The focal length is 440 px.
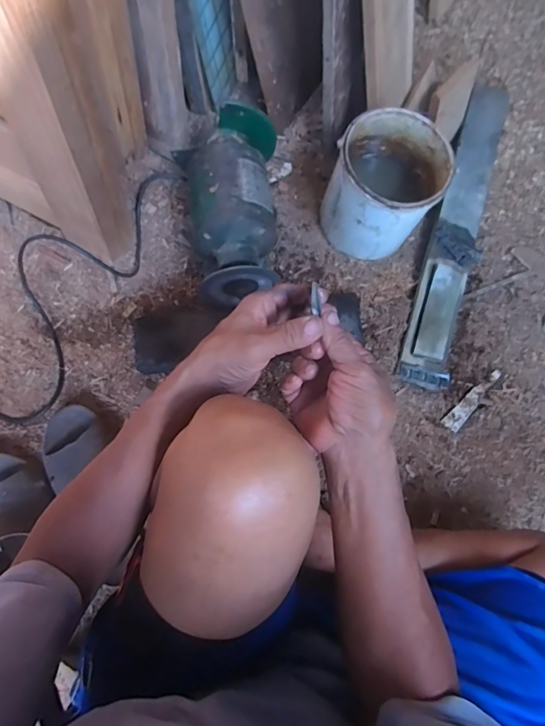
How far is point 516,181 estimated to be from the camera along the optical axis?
35.93 inches

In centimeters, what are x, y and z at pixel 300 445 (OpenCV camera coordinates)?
(2.0, 6.0, 32.1)

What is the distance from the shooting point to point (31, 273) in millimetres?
782

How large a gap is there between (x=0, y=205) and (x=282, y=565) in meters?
0.829

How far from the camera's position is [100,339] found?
0.761 meters

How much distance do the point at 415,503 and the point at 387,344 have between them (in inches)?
10.53

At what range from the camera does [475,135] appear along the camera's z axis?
2.859 ft

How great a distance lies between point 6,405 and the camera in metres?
0.740

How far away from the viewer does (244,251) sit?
65.4 cm

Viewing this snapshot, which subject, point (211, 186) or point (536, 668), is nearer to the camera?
point (536, 668)

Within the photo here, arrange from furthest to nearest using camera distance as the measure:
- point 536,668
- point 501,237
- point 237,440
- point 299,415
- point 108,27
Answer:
1. point 501,237
2. point 108,27
3. point 536,668
4. point 299,415
5. point 237,440

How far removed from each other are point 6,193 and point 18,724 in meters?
0.759

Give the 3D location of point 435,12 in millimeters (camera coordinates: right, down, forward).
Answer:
(352, -760, 957)

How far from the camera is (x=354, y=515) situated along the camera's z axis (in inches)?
14.53

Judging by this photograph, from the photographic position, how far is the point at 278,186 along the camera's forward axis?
2.798 ft

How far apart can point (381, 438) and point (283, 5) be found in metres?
0.761

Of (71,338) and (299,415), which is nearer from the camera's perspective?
(299,415)

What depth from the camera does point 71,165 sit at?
1.939ft

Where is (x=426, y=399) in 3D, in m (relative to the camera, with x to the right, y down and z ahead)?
(0.266, 0.063, 0.764)

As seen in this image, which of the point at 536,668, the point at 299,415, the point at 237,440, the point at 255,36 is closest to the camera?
the point at 237,440

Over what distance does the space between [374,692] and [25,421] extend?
646mm

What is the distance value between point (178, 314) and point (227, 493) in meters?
0.523

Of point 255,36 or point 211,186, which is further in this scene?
point 255,36
